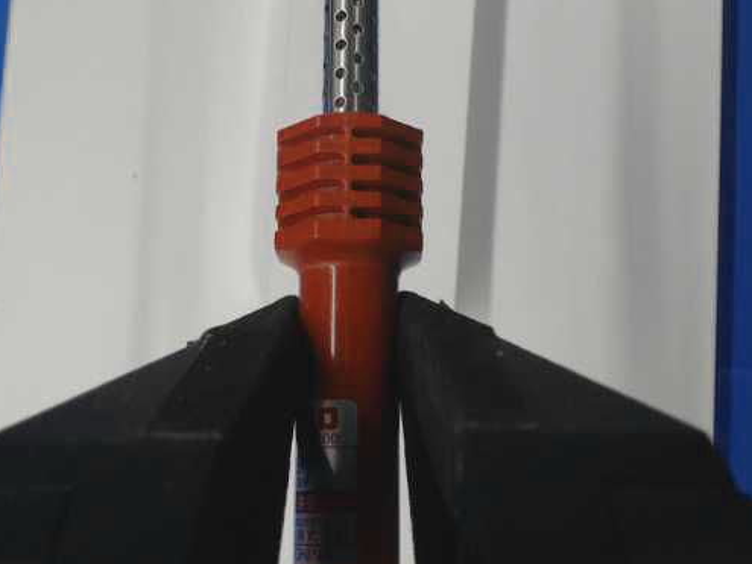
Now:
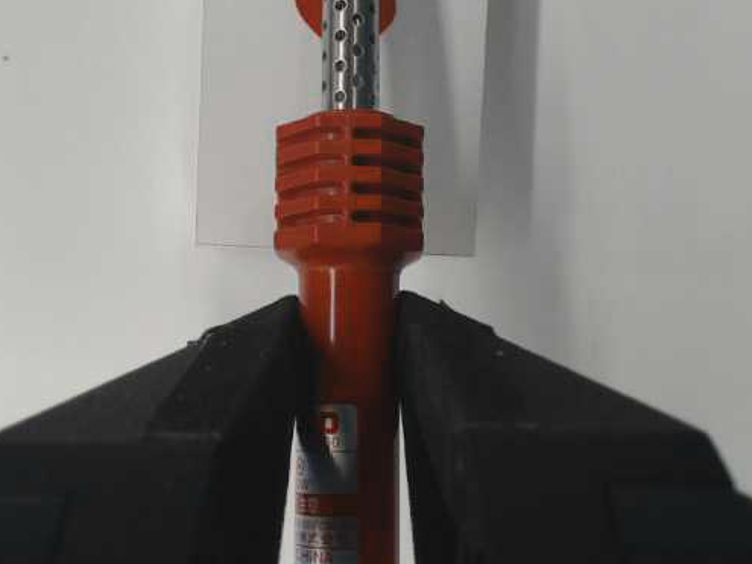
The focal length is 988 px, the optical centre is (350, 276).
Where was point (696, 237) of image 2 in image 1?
[609, 323]
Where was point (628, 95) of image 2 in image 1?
[561, 222]
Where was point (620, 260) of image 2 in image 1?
[556, 337]
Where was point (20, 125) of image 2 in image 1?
[139, 223]
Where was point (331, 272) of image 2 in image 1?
moved
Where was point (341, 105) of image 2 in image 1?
moved
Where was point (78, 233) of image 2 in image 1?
[174, 299]
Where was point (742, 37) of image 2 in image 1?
[639, 187]
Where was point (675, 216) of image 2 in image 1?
[594, 307]
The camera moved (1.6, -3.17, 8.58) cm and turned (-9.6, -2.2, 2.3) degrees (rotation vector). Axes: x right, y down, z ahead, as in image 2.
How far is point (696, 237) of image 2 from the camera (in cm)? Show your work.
In image 1: (609, 323)
Lens distortion: small
With the camera's turn undone = (609, 323) rotated by (9.6, 2.2, -2.3) degrees = (650, 145)
Disparity in y = 145 - 237 = -92 px
Pixels from centre = 145 - 276 = -131 px
Depth = (focal length · move down - pixels from centre · move ahead) / disparity = (988 · (-3.17) - (-131) · 8.58) / (-92) = (-3131.96 - (-1123.98)) / (-92) = -2007.98 / (-92) = 21.8 cm
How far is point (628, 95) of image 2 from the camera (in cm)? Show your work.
In image 1: (561, 222)
Lens distortion: small
With the camera's turn undone = (561, 222) rotated by (9.6, 2.2, -2.3) degrees = (601, 42)
Disparity in y = 42 - 95 = -53 px
Pixels from centre = 42 - 276 = -234 px
Depth = (focal length · move down - pixels from centre · move ahead) / disparity = (988 · (-3.17) - (-234) · 8.58) / (-53) = (-3131.96 - (-2007.72)) / (-53) = -1124.24 / (-53) = 21.2 cm
